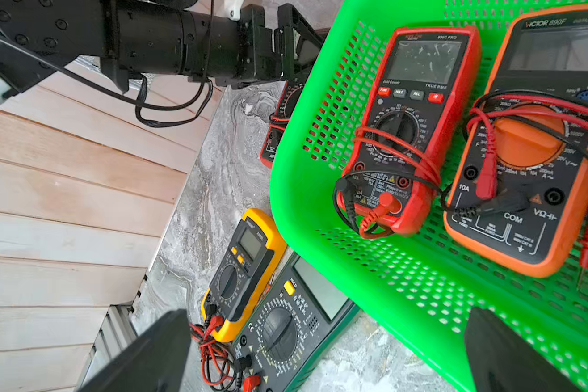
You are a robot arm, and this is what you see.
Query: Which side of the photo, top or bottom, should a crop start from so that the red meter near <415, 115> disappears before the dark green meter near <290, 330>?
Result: Top.
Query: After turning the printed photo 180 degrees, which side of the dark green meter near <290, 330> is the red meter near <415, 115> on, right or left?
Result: Left.
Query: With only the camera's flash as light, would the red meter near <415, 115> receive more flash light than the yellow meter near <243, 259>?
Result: Yes.
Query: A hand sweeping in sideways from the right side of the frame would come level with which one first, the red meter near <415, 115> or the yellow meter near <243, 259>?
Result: The red meter.
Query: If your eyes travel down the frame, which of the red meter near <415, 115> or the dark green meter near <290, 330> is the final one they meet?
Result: The dark green meter.
